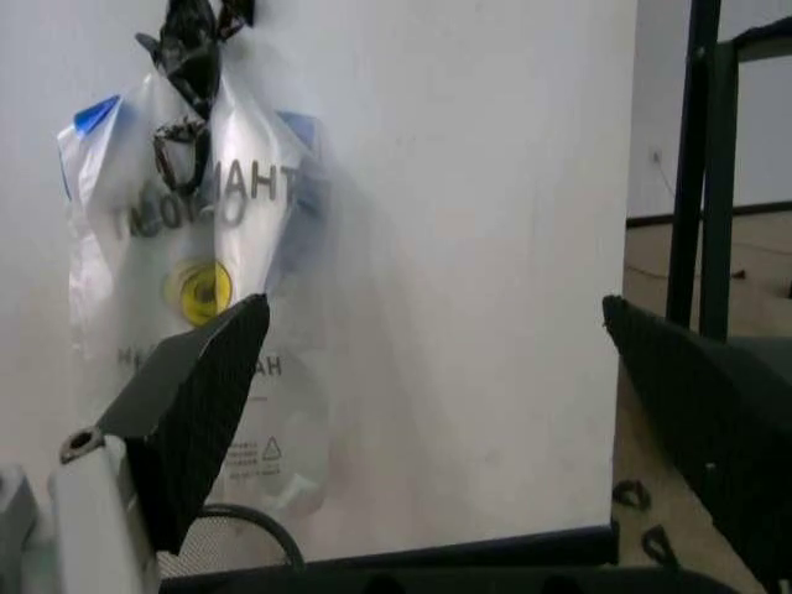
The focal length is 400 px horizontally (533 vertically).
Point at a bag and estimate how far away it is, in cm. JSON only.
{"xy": [196, 213], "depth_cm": 45.7}
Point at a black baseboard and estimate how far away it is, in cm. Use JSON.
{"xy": [771, 207], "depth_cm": 182.9}
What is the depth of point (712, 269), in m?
0.778
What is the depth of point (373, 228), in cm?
49.6
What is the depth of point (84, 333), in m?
0.463
